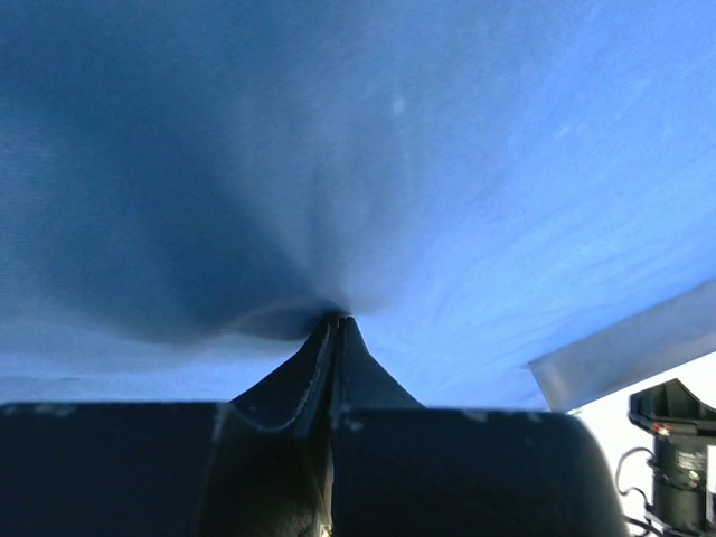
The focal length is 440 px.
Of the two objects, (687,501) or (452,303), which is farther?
(687,501)

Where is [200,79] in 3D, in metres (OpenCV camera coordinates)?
(-0.023, -0.028, 0.064)

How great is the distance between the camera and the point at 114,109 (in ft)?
0.21

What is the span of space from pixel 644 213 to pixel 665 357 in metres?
0.17

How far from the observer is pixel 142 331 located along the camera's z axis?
11.9 centimetres

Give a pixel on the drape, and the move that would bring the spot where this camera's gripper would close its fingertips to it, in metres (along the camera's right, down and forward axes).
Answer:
[336,224], offset (0.001, -0.028, -0.048)

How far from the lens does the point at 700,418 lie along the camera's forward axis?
52.9 cm

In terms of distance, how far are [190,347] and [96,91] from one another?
88mm

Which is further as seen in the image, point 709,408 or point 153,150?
point 709,408

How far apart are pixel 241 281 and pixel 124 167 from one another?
1.70 inches

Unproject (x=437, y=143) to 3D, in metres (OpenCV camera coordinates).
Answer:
(0.017, -0.026, 0.088)

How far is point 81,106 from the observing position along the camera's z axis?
0.207ft

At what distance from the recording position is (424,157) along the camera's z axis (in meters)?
0.09

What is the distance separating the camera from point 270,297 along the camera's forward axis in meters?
0.12

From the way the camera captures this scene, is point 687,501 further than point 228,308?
Yes

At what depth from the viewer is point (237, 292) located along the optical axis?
11.4 cm

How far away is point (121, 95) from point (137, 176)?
15 mm

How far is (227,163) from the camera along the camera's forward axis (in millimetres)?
78

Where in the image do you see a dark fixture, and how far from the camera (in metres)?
(677, 448), 0.531 metres
